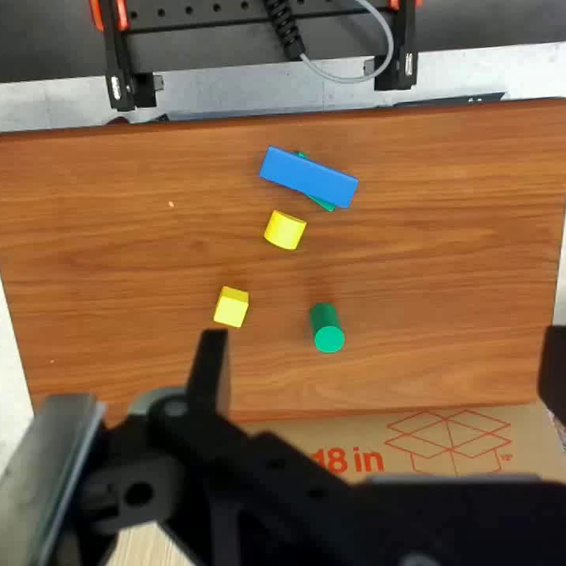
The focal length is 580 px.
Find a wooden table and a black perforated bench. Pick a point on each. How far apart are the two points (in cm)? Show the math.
Wooden table: pixel (431, 259), depth ≈ 60.2 cm
Black perforated bench: pixel (39, 48), depth ≈ 55.7 cm
Difference in the image plane ≈ 43.9 cm
Depth difference = 60.2 − 55.7 = 4.5 cm
Straight-line distance = √(difference in the image plane² + depth difference²) = √(43.9² + 4.5²) = 44.1 cm
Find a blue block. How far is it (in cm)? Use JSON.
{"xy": [308, 177], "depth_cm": 52.1}
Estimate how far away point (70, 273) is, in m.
0.604
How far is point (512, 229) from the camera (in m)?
0.588
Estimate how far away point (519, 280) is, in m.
0.609
